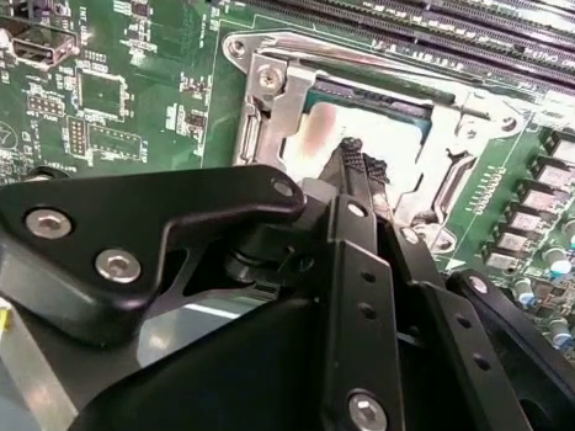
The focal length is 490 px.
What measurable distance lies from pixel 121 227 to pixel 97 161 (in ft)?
0.414

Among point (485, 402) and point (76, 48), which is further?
point (76, 48)

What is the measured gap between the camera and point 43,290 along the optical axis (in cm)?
6.9

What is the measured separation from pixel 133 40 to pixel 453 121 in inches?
4.30

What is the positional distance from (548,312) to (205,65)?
177 millimetres

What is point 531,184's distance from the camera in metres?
0.170

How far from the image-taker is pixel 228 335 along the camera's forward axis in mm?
76

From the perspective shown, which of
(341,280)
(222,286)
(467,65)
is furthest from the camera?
(467,65)

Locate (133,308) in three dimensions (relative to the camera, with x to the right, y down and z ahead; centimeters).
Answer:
(-2.2, 1.3, 7.0)

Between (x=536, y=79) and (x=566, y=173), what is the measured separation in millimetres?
36

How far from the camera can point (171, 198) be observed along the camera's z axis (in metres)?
0.092

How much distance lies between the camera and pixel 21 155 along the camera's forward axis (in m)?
0.198

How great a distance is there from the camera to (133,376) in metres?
0.065

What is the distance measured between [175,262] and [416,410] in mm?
51

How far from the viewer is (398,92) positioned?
0.514ft

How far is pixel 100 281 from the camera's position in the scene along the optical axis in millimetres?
69

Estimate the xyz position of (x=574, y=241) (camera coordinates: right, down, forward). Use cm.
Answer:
(10.8, 1.0, 17.7)

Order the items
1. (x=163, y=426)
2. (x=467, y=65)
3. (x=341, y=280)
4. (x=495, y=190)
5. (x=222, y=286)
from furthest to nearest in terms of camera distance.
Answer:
(x=495, y=190) > (x=467, y=65) > (x=222, y=286) > (x=341, y=280) > (x=163, y=426)

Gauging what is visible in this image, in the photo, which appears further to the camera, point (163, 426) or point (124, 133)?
point (124, 133)

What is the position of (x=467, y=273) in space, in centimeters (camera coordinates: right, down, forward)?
(4.5, 1.5, 11.9)

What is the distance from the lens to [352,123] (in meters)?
0.162

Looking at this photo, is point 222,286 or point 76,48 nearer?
point 222,286

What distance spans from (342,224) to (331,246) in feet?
0.044
